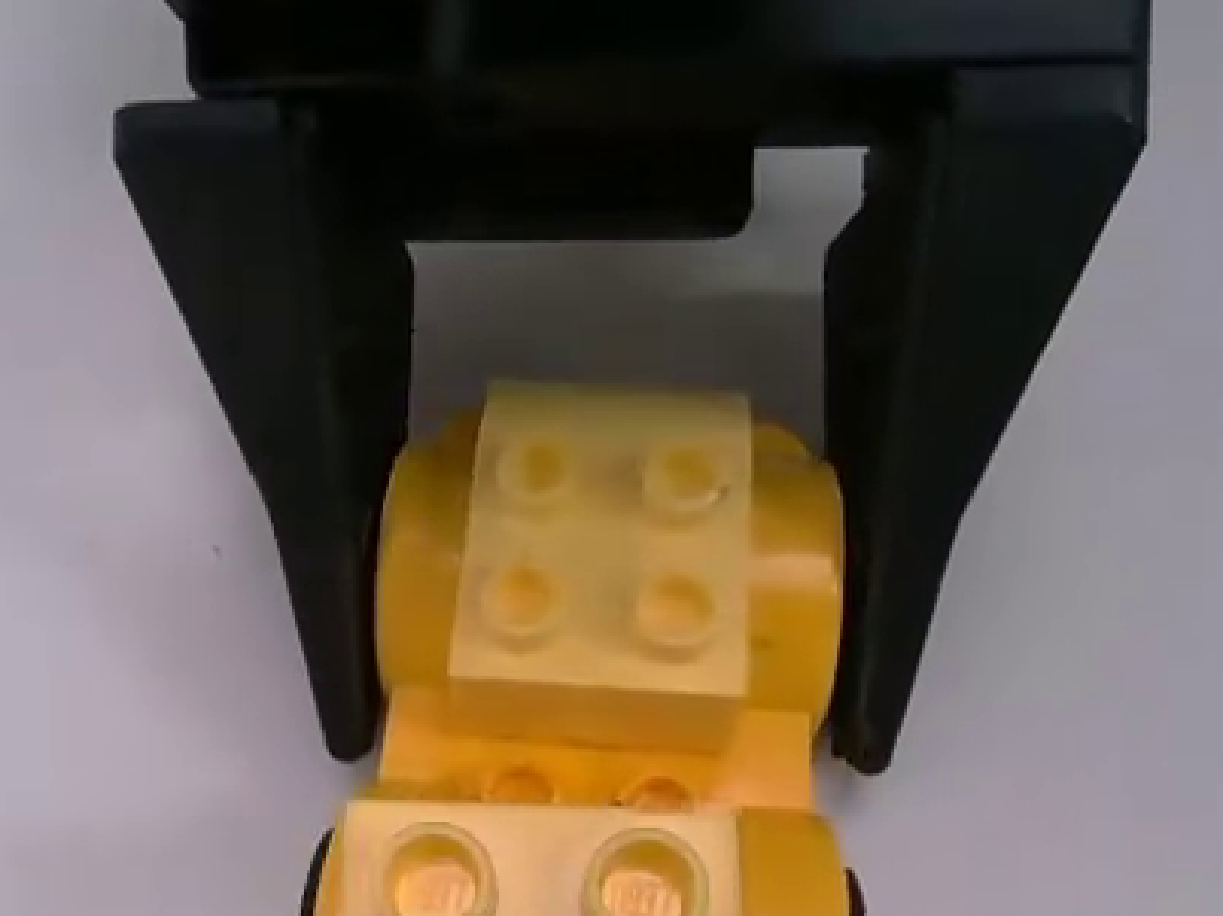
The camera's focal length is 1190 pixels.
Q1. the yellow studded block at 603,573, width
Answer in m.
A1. 0.031m.

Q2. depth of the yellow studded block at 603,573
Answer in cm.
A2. 12.9cm.

